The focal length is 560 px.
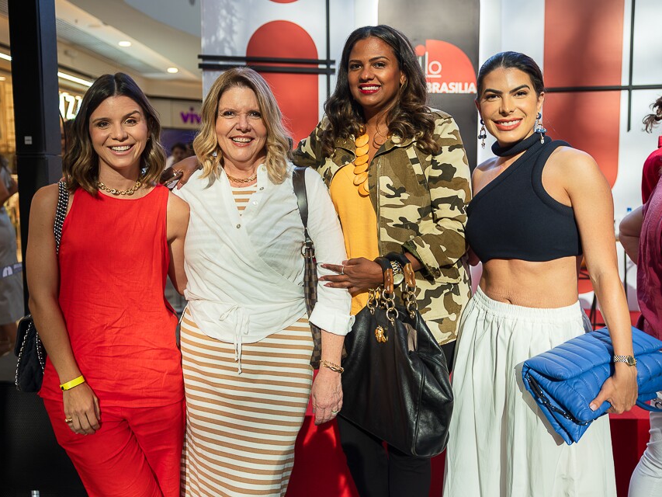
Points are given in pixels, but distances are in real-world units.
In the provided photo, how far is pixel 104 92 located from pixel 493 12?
15.6ft

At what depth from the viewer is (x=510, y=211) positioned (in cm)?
177

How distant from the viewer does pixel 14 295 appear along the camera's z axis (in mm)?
5001

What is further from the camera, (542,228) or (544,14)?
(544,14)

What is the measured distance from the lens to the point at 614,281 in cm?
167

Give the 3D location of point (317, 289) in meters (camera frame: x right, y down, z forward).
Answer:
(-0.05, 0.13, 1.82)

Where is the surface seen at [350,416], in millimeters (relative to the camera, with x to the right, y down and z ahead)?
(67, 580, 1929)

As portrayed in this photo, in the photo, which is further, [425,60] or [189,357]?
[425,60]

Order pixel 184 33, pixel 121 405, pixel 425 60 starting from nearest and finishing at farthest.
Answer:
pixel 121 405
pixel 425 60
pixel 184 33

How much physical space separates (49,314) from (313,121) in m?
4.17

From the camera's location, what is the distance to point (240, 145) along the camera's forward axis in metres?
1.73

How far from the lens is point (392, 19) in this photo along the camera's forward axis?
5420mm

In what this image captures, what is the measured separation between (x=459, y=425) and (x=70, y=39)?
34.5 feet

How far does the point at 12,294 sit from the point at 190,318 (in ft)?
13.1

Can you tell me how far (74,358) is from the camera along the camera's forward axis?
1682mm

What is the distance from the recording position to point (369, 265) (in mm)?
1760

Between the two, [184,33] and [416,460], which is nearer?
[416,460]

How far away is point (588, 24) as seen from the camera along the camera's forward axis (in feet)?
17.9

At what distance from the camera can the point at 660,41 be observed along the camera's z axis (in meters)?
5.45

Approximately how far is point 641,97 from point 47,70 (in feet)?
17.2

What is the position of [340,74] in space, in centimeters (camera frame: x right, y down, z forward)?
(3, -66, 211)

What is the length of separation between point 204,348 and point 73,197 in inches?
24.4

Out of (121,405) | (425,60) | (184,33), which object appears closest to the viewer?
(121,405)
